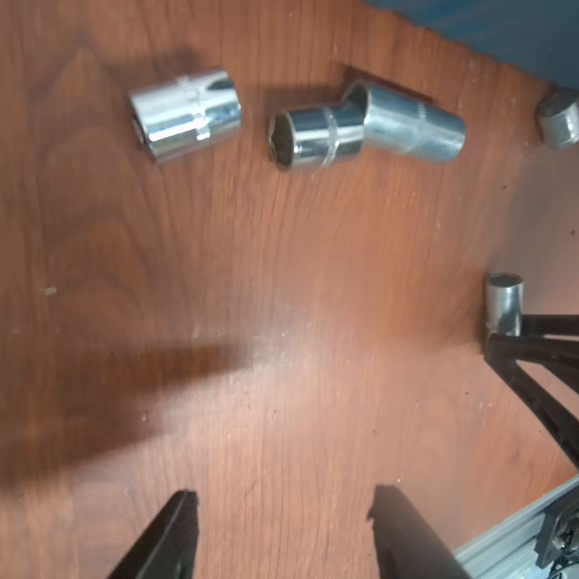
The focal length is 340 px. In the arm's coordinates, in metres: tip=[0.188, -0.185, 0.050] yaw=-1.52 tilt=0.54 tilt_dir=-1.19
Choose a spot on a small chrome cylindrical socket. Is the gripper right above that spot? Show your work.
Small chrome cylindrical socket: at (187, 113)
Spot straight below the gripper: (238, 415)
Error right in the picture ≈ -0.014 m
Error up in the picture ≈ 0.094 m
Picture right, in the arm's axes = (cos(yaw), sin(yaw)) = (cos(-1.52), sin(-1.52)) = (0.051, -0.999)
Picture up, in the arm's axes = (-sin(yaw), cos(yaw)) = (0.999, 0.051)
Move = error right · picture right + error up · picture up = -0.014 · (0.051, -0.999) + 0.094 · (0.999, 0.051) = (0.093, 0.019) m
Target = tip + move = (0.188, -0.185) + (0.093, 0.019) = (0.281, -0.166) m
Length of the move = √(0.093² + 0.019²) = 0.095 m
Lined up (within 0.02 m)? 0.095 ≥ 0.02, so no
